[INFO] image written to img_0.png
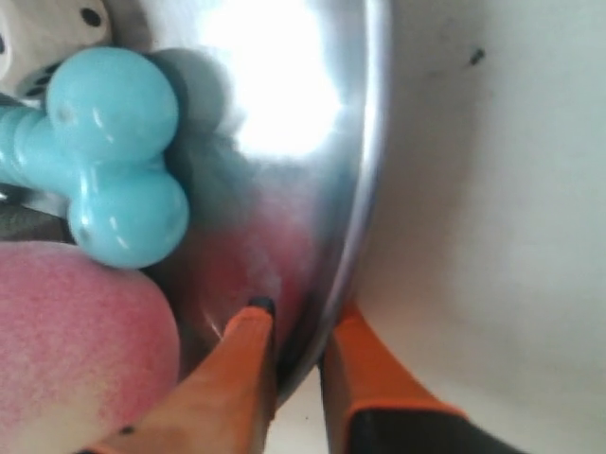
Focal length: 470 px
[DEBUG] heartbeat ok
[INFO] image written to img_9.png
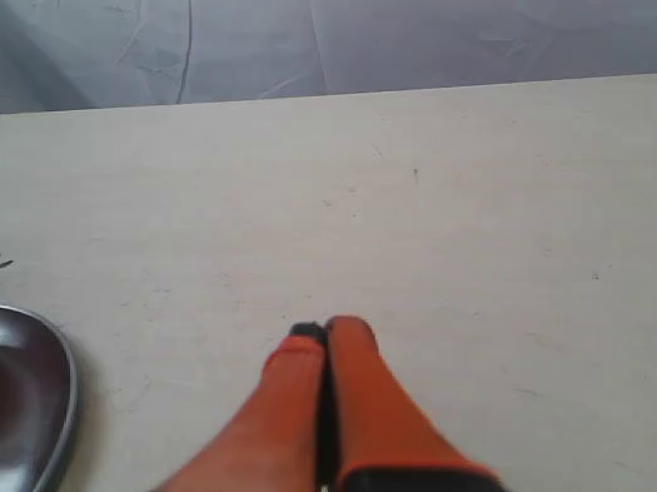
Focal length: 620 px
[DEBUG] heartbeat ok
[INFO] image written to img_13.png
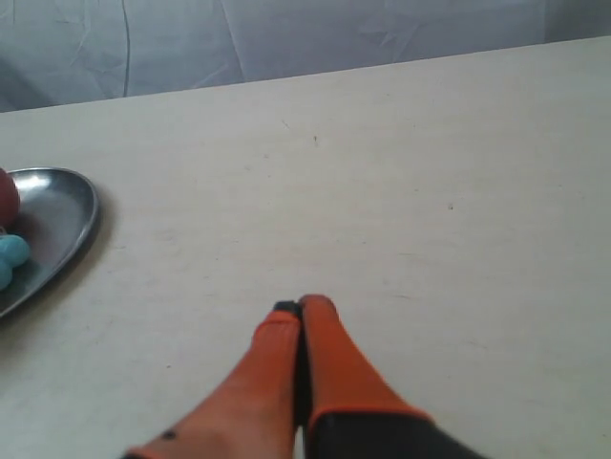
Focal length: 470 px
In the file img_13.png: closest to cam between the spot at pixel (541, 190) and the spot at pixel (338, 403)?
the spot at pixel (338, 403)
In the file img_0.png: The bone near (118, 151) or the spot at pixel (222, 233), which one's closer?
the bone near (118, 151)
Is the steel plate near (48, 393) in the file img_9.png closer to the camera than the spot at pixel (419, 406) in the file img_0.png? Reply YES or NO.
NO
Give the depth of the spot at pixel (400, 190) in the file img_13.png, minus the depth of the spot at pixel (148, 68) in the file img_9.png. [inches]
-17.8 in
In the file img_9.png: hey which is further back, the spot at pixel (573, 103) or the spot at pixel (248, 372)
the spot at pixel (573, 103)
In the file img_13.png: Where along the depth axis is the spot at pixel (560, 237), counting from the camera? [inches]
13.5 in
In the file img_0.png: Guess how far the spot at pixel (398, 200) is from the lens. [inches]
4.6 in
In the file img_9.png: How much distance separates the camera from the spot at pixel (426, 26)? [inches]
28.3 in
